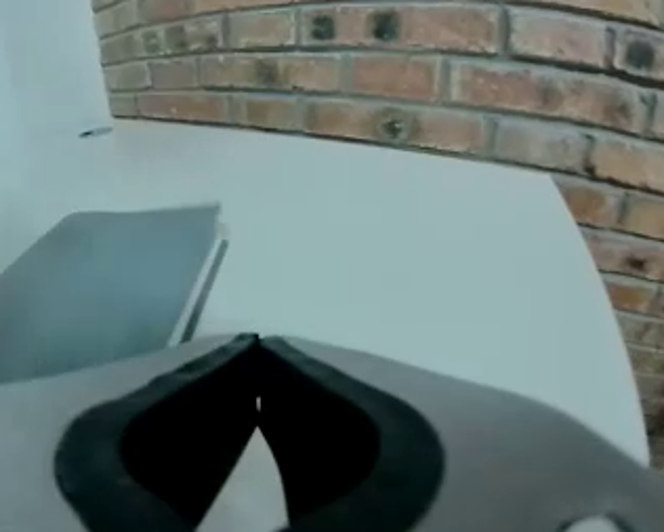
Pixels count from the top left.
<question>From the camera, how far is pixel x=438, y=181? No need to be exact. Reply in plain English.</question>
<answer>About 324 mm from the camera.</answer>
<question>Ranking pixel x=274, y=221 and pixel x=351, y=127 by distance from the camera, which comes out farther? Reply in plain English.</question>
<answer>Pixel x=351, y=127, I'd say.</answer>
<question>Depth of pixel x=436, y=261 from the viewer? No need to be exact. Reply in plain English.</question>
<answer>Pixel x=436, y=261 sits about 228 mm away.</answer>
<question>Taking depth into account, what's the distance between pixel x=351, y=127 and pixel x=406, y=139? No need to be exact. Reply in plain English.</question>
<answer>Looks like 73 mm.</answer>
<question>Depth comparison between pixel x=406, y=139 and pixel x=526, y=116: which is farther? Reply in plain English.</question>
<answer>Pixel x=406, y=139, it's more distant.</answer>
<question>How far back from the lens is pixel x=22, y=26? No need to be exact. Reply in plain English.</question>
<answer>Somewhere near 285 mm.</answer>
